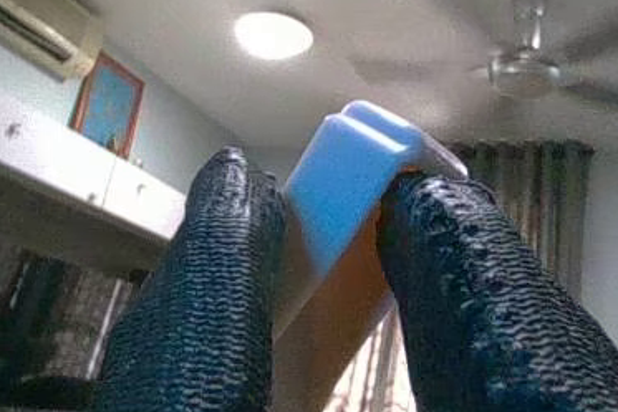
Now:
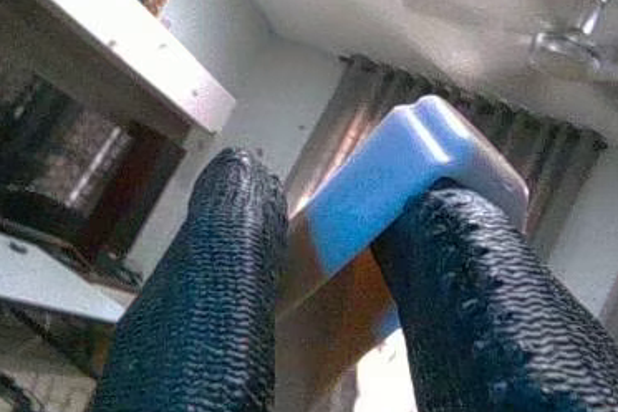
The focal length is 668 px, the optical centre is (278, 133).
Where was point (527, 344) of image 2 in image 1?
on the gripper
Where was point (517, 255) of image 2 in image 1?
on the gripper
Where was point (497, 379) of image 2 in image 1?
on the gripper
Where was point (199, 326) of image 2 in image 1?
on the gripper
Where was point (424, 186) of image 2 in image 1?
on the gripper
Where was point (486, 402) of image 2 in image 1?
on the gripper
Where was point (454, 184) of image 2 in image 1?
on the gripper
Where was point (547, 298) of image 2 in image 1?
on the gripper
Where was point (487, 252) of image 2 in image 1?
on the gripper
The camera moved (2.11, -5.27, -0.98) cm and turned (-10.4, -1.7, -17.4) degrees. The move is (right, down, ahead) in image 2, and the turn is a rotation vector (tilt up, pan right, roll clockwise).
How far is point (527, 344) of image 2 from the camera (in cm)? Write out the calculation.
Same point in image 1: it moves with the camera, so can't triangulate
Depth by eye ~ 5.8 cm
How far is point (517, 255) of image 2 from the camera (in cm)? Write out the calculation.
Same point in image 1: it moves with the camera, so can't triangulate
Depth by eye ~ 6.9 cm
